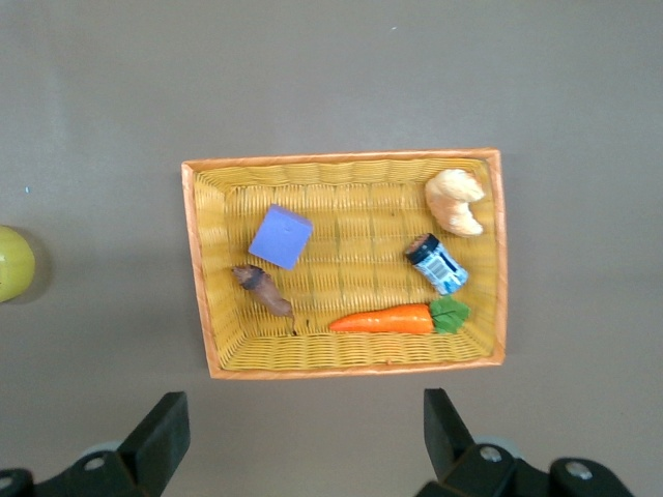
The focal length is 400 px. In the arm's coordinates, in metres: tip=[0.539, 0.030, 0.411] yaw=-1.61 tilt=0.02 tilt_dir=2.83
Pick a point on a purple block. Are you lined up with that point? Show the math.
Purple block: at (282, 237)
Where the gripper would land: (325, 253)
Error right in the image ~ -0.051 m
Error up in the image ~ 0.030 m
Image right, in the arm's axes = (cos(yaw), sin(yaw)) = (cos(-1.61), sin(-1.61)) = (-0.039, -0.999)
Image up, in the arm's axes = (-sin(yaw), cos(yaw)) = (0.999, -0.039)
Move = error right * image right + error up * image up = -0.051 * (-0.039, -0.999) + 0.030 * (0.999, -0.039) = (0.032, 0.050) m
Target = tip + move = (0.539, 0.030) + (0.032, 0.050) = (0.571, 0.080) m
Length of the move = sqrt(0.032**2 + 0.050**2) = 0.059 m
Lined up (within 0.02 m)? 0.059 >= 0.02, so no
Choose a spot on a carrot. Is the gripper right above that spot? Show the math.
Carrot: at (410, 318)
Where the gripper would land: (325, 253)
Error right in the image ~ 0.115 m
Error up in the image ~ -0.087 m
Image right, in the arm's axes = (cos(yaw), sin(yaw)) = (cos(-1.61), sin(-1.61)) = (-0.039, -0.999)
Image up, in the arm's axes = (-sin(yaw), cos(yaw)) = (0.999, -0.039)
Move = error right * image right + error up * image up = 0.115 * (-0.039, -0.999) + (-0.087) * (0.999, -0.039) = (-0.091, -0.111) m
Target = tip + move = (0.539, 0.030) + (-0.091, -0.111) = (0.448, -0.081) m
Length of the move = sqrt((-0.091)**2 + (-0.111)**2) = 0.144 m
Lined up (within 0.02 m)? 0.144 >= 0.02, so no
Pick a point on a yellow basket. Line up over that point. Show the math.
Yellow basket: at (363, 199)
Where the gripper would land: (325, 253)
Error right in the image ~ 0.053 m
Error up in the image ~ 0.075 m
Image right, in the arm's axes = (cos(yaw), sin(yaw)) = (cos(-1.61), sin(-1.61)) = (-0.039, -0.999)
Image up, in the arm's axes = (-sin(yaw), cos(yaw)) = (0.999, -0.039)
Move = error right * image right + error up * image up = 0.053 * (-0.039, -0.999) + 0.075 * (0.999, -0.039) = (0.073, -0.056) m
Target = tip + move = (0.539, 0.030) + (0.073, -0.056) = (0.612, -0.026) m
Length of the move = sqrt(0.073**2 + (-0.056)**2) = 0.092 m
Lined up to begin with (within 0.02 m)? 0.092 >= 0.02, so no
